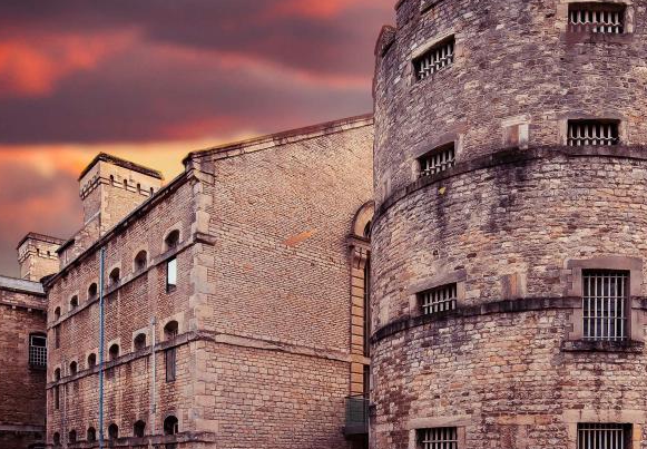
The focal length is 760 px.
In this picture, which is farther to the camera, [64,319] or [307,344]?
[64,319]

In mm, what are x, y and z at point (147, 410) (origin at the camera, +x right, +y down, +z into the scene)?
(-6199, 6605, 27343)

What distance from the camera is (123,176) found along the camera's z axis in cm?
4240

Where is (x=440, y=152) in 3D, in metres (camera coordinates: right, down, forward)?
(2.99, -1.84, 19.36)

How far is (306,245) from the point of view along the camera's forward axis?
1110 inches

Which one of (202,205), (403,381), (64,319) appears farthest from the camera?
(64,319)

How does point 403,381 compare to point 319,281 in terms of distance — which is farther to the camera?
point 319,281

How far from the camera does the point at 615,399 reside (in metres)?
15.8

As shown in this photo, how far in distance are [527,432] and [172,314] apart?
14065 mm

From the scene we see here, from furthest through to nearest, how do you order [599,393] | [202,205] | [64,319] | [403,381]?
1. [64,319]
2. [202,205]
3. [403,381]
4. [599,393]

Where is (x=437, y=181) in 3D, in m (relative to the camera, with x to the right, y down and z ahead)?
(2.81, -1.07, 18.73)

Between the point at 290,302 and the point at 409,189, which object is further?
the point at 290,302

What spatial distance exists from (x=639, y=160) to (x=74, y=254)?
106ft

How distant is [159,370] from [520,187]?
15.1 m

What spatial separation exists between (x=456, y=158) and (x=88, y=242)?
91.4 ft

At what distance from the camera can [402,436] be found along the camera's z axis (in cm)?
1865

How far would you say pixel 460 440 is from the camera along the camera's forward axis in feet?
55.6

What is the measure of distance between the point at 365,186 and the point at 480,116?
40.9ft

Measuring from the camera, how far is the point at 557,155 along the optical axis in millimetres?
17020

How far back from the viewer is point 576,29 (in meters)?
17.7

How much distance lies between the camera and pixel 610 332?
16350mm

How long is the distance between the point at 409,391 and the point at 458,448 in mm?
2186

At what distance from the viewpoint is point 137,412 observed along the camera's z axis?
28195mm
